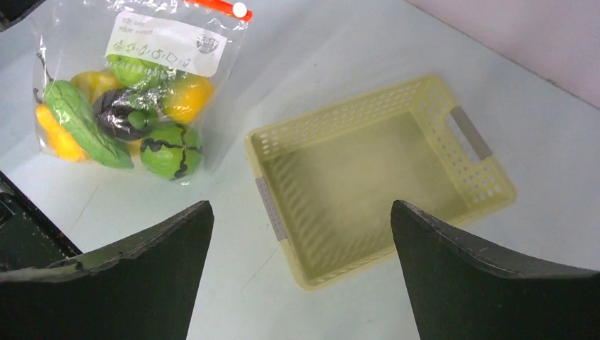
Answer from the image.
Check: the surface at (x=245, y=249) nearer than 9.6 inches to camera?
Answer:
no
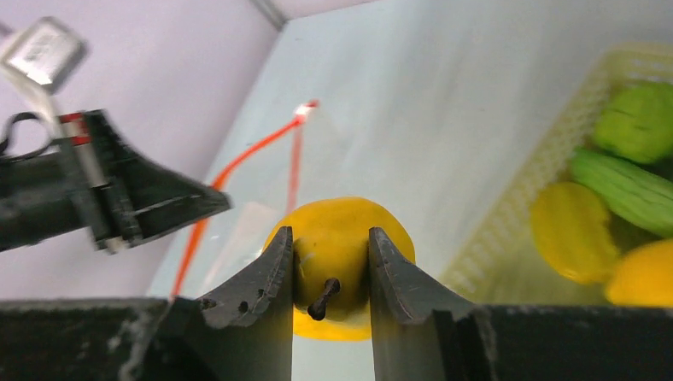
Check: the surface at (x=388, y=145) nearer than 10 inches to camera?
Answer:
no
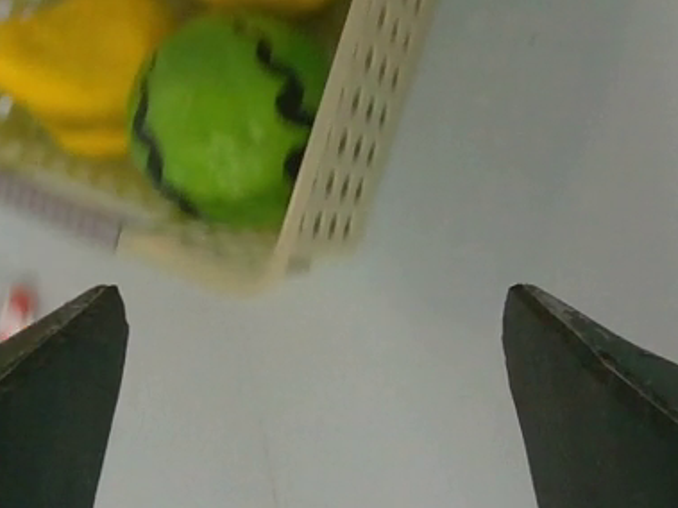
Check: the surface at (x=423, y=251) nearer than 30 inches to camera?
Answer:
yes
